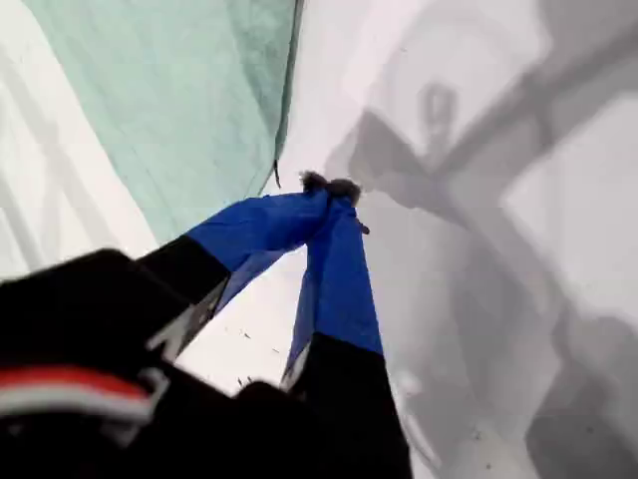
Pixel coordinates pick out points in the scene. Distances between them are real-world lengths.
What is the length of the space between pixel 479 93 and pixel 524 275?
0.055 meters

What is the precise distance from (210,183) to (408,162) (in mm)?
120

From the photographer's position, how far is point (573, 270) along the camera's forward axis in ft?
0.443

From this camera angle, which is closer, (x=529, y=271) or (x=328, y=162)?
(x=529, y=271)

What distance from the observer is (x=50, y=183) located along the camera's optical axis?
16.60 inches

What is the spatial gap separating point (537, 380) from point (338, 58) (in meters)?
0.125

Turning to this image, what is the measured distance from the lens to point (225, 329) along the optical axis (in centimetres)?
27.4

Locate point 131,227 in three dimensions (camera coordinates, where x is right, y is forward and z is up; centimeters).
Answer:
(-12.4, 32.8, 0.8)

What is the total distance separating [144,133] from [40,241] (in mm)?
278

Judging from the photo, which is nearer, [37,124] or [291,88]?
[291,88]

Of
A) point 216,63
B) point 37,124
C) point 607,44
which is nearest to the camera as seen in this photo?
point 607,44

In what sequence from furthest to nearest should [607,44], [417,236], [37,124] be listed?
[37,124] → [417,236] → [607,44]

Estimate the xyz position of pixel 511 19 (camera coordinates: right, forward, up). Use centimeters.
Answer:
(5.1, 12.9, 5.8)

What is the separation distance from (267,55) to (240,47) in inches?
0.62

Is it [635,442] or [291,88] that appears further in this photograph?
[291,88]

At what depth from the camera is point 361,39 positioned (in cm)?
16.5

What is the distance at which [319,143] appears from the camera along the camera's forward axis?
7.49 inches

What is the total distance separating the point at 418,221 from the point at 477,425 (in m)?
0.075

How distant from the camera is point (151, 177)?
28.7 cm

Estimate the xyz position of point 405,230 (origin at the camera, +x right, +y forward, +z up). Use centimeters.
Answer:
(3.1, 17.2, 0.3)

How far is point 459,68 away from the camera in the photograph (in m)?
0.143

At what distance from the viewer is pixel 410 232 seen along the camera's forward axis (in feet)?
0.561

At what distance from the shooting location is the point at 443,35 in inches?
5.67
